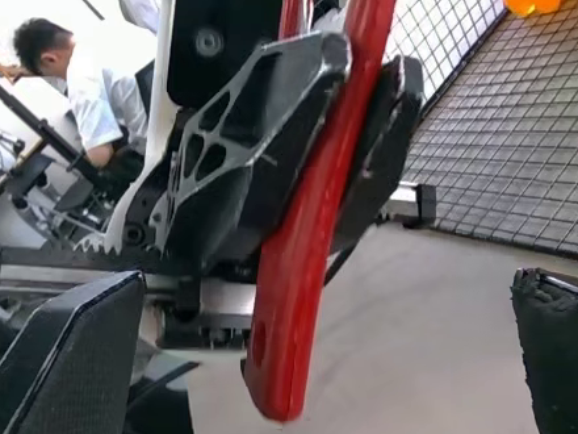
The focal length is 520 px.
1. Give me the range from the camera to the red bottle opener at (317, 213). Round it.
roughly 8 centimetres
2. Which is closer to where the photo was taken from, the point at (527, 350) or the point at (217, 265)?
the point at (527, 350)
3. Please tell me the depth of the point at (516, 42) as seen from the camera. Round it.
roughly 38 centimetres
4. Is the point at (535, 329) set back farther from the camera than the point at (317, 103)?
yep
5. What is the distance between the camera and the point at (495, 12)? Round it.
roughly 43 centimetres
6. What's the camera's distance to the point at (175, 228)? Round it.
roughly 12 centimetres
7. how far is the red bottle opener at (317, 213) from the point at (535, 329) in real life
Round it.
roughly 5 centimetres
